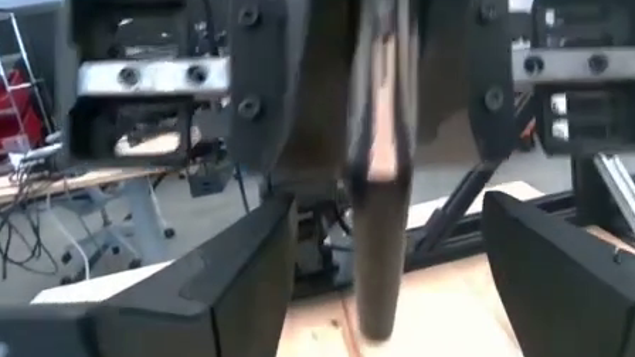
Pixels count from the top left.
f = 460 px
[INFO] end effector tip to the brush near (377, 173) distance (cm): 2.2
